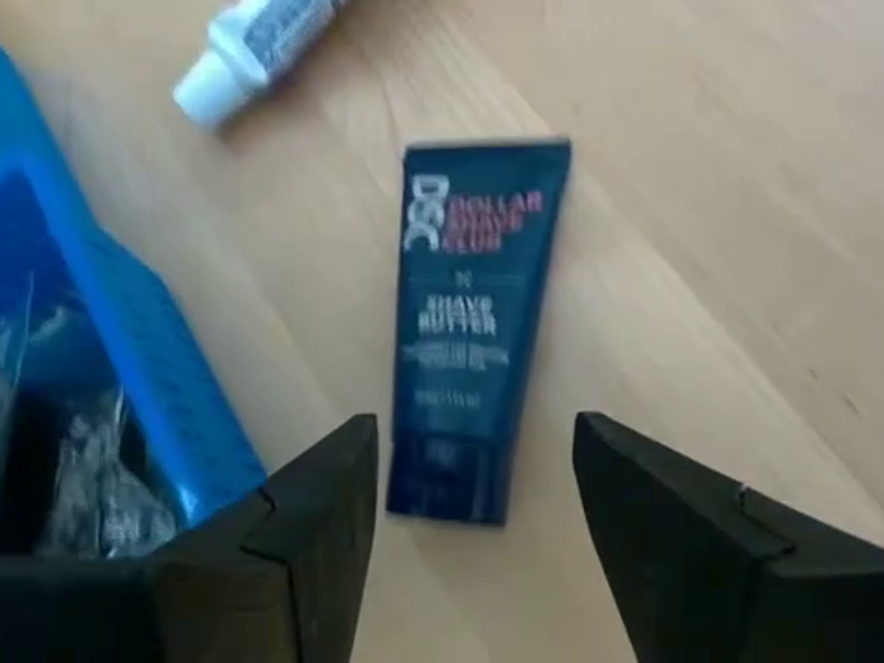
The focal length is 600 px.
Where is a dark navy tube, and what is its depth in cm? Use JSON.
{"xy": [474, 323], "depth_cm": 13.7}
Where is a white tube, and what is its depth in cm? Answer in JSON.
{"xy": [253, 43], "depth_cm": 16.8}
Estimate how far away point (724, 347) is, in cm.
13.9
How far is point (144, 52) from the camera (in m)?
0.20
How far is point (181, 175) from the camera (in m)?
0.19
